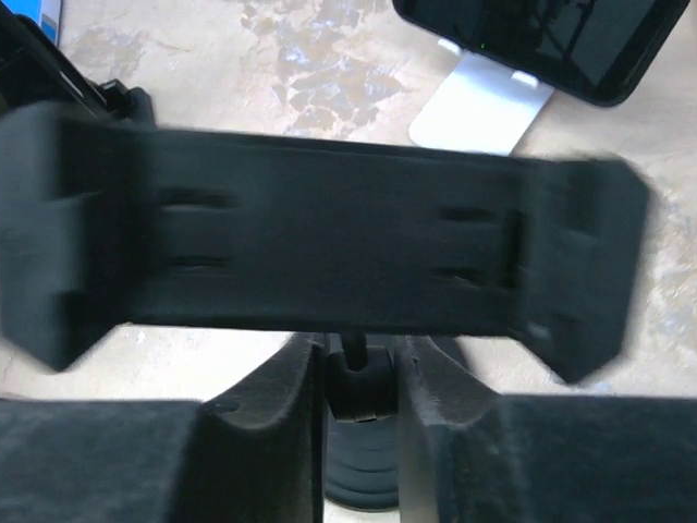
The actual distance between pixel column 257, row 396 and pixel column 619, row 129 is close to 0.301 m.
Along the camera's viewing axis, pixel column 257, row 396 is 0.080 m out.
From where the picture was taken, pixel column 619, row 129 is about 0.291 m away.
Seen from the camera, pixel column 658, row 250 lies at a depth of 0.261 m.
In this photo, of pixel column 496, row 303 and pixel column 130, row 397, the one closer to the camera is pixel column 496, row 303.
